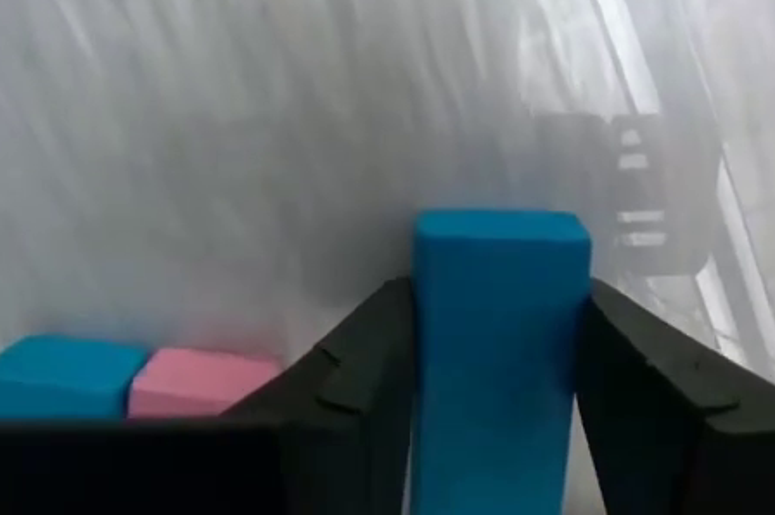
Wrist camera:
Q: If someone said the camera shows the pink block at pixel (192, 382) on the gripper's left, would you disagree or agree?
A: agree
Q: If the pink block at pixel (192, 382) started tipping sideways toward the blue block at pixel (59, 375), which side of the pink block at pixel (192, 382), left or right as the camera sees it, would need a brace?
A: left
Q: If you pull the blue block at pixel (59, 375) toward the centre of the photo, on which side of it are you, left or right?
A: right
